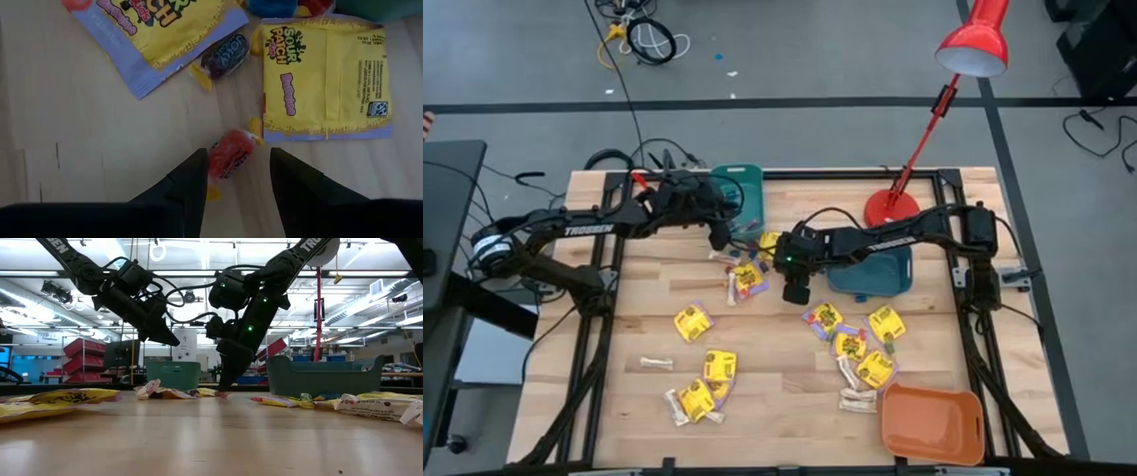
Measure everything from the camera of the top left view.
width of the square yellow packet near 324,78 in scene:
74 mm.
3D distance between the dark blue wrapped sweet near 224,54 and the square yellow packet near 324,78:
60 mm.
the red wrapped sweet near 230,155 z-depth:
111 mm.
the dark blue wrapped sweet near 224,54 depth (from camera):
118 mm.
